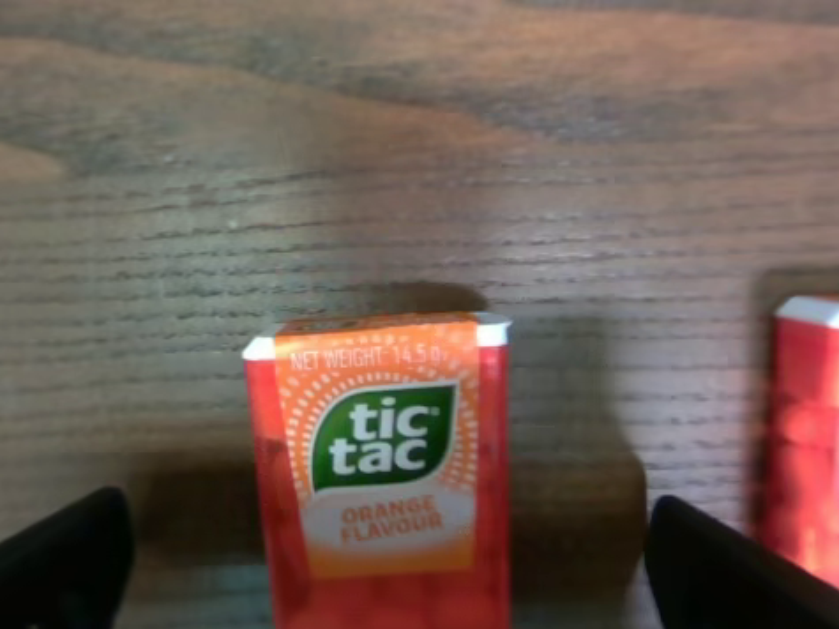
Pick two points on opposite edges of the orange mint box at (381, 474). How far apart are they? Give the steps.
Real span ≈ 3.6 cm
Opposite edges: (259, 475), (506, 474)
Span in the image = √((506 - 259)² + (475 - 474)²) = 247 px
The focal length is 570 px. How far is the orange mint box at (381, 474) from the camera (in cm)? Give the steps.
Depth = focal length × real span / span in the image = 570 × 3.6 / 247 = 8.3 cm
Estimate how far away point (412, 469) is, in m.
0.082
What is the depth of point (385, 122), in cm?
9.2
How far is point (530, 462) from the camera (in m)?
0.098
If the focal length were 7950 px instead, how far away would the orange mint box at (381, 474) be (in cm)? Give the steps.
Depth = focal length × real span / span in the image = 7950 × 3.6 / 247 = 115.9 cm
